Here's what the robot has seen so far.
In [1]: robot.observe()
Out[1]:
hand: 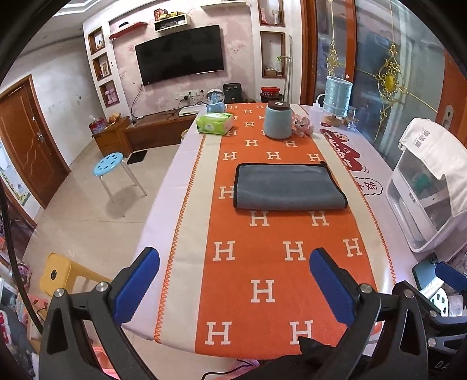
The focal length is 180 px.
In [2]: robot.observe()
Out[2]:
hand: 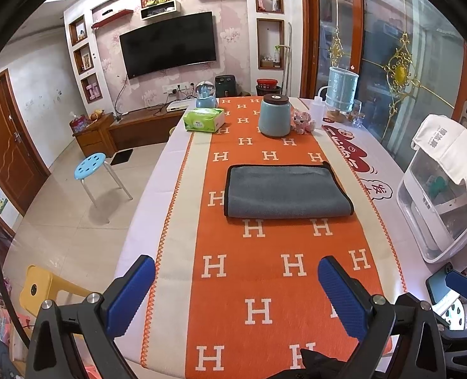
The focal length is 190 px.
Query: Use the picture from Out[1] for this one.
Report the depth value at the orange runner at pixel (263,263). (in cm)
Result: The orange runner at pixel (263,263) sits about 34.4 cm away.
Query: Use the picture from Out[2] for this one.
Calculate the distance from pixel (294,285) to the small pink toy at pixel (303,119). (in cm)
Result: Estimated: 56.9 cm.
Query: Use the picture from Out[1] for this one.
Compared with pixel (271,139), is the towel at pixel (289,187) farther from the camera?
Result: no
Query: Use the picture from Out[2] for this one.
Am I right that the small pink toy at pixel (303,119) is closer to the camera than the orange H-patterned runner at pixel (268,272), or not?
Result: no
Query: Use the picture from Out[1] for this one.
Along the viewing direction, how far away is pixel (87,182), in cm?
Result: The camera is 193.6 cm from pixel (87,182).
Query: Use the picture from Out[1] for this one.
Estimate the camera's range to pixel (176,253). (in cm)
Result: That's 37.2 cm.
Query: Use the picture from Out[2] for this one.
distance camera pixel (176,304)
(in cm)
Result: Pixel (176,304) sits about 28.9 cm away.
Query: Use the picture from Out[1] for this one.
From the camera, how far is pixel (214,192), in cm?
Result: It's 49.2 cm away.
